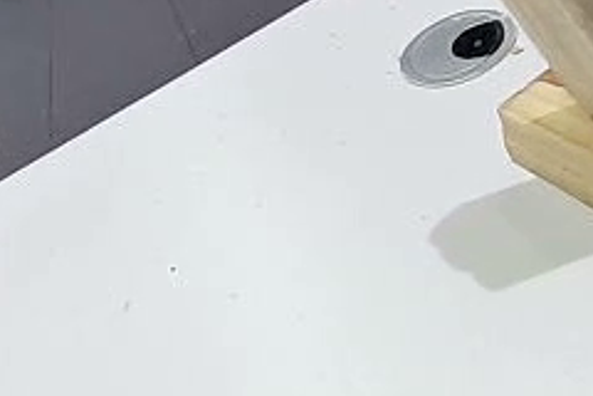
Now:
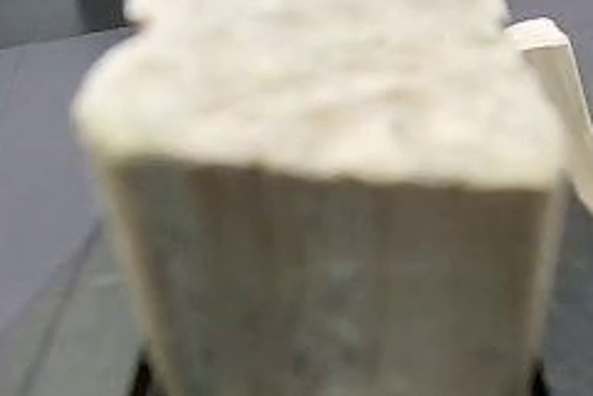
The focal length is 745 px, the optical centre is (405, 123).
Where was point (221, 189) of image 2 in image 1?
moved
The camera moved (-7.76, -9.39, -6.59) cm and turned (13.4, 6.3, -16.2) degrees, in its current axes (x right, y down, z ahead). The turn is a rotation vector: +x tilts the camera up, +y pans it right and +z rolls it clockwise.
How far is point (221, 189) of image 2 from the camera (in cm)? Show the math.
Same point in image 1: it moved, so can't triangulate
Estimated depth: about 4.6 cm
